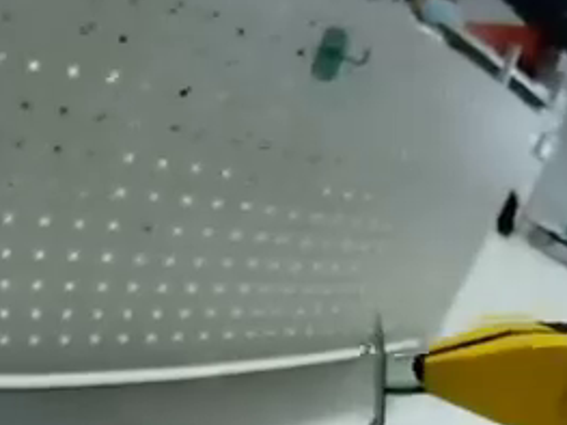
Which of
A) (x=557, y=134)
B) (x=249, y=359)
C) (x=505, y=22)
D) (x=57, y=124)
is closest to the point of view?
(x=57, y=124)

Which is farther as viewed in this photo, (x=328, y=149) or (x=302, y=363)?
(x=302, y=363)

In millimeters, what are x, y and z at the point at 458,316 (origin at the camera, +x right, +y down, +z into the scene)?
(325, 188, 792)

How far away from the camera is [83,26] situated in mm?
245

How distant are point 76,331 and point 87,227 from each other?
0.093 meters

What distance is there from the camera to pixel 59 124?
10.40 inches

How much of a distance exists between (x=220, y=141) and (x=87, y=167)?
99mm

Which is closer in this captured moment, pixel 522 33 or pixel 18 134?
pixel 18 134

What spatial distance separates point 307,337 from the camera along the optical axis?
0.488m

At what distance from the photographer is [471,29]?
365.3 centimetres

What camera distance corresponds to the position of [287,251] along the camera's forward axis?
0.415 meters

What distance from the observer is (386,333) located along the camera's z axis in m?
0.572

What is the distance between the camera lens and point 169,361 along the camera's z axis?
1.308 ft

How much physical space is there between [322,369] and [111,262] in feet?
0.941

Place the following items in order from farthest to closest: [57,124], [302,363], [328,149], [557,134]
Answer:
1. [557,134]
2. [302,363]
3. [328,149]
4. [57,124]

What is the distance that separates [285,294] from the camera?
17.27 inches

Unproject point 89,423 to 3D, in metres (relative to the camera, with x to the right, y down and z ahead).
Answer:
(-0.158, 0.166, 0.316)

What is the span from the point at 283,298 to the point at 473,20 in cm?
405.7

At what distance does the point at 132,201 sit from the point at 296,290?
0.644 feet

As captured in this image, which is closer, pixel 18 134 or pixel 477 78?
pixel 18 134

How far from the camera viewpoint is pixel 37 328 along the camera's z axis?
31.3 cm

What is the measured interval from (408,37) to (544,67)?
4.819m

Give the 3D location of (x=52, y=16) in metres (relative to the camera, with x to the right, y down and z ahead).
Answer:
(-0.137, -0.121, 0.232)
